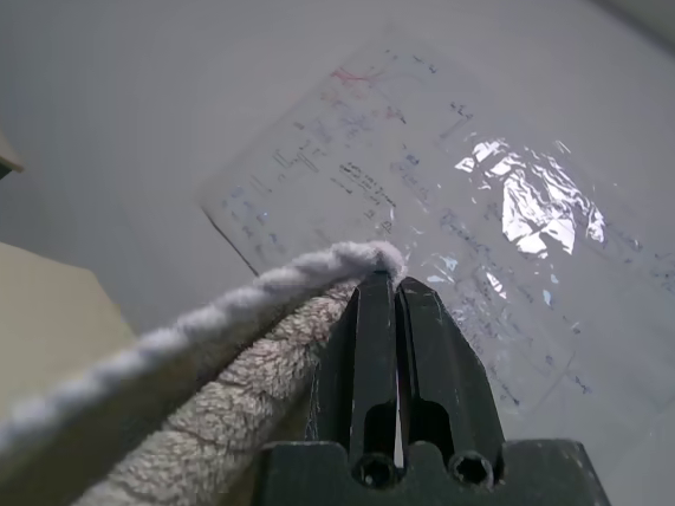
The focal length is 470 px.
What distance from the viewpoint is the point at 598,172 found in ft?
4.346

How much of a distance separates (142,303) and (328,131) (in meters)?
0.773

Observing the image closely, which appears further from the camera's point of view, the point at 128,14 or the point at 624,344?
the point at 128,14

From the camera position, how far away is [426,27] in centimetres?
151.9

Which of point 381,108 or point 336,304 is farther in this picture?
point 381,108

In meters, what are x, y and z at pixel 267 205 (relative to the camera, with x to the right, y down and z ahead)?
(-0.211, -0.145, 1.413)

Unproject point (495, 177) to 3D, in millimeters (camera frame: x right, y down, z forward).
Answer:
(463, -220, 1355)

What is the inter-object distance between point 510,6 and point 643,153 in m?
0.638

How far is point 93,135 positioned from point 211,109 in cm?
41.9

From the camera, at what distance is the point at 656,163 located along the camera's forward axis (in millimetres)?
1311

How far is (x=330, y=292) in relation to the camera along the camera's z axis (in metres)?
0.138

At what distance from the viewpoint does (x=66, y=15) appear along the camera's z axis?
5.563 ft

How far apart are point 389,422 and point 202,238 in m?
1.408

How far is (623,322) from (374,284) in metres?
1.318

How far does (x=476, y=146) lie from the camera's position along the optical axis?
1.389 meters

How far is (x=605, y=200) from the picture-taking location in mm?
1299

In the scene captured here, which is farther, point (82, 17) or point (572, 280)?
point (82, 17)

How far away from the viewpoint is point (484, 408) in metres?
0.081

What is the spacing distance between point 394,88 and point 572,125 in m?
0.550

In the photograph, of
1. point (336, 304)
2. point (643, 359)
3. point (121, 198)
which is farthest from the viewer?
point (121, 198)

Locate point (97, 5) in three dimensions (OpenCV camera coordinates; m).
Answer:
(-0.880, -0.908, 1.687)

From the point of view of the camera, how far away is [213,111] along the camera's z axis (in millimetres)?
1525

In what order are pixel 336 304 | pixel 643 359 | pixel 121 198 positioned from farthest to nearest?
pixel 121 198 → pixel 643 359 → pixel 336 304
